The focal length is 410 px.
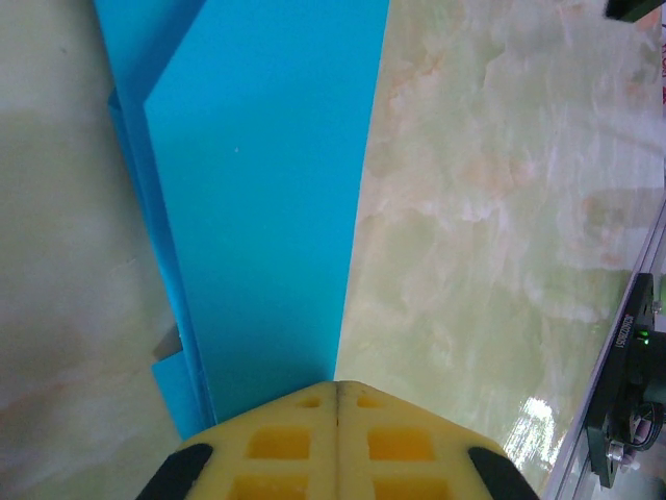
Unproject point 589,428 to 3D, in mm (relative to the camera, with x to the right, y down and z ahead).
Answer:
(173, 120, 272)

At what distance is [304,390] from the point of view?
8.4 cm

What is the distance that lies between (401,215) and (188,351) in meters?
0.07

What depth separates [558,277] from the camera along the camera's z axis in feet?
0.72

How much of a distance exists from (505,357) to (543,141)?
105 millimetres

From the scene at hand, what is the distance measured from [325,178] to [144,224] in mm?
33

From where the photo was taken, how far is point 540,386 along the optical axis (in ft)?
0.68

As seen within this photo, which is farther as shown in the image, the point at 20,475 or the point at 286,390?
the point at 286,390

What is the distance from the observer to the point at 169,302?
0.07 metres

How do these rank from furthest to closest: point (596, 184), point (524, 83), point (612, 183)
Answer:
point (612, 183) → point (596, 184) → point (524, 83)

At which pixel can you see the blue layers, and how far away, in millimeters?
(260, 208), 71 millimeters

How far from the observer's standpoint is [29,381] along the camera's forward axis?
0.188ft

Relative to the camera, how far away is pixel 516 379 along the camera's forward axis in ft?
0.60

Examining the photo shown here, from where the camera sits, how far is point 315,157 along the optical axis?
0.08 m

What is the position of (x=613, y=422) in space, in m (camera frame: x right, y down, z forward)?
(0.200, 0.123, 0.289)

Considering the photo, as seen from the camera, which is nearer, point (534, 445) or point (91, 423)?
point (91, 423)

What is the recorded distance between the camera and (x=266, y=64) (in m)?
0.07

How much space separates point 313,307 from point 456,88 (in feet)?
0.32
